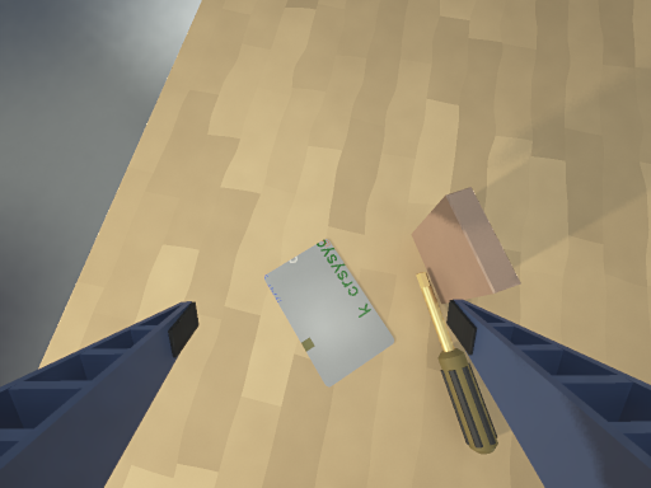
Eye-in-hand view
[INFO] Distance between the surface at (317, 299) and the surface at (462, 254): 3.9 inches
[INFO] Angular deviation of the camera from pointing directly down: 15°
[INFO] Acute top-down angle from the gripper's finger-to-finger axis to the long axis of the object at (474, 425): 75°
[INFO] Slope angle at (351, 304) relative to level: 0°
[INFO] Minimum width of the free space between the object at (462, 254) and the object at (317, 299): 1.6 inches
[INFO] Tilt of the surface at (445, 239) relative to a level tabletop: 90°
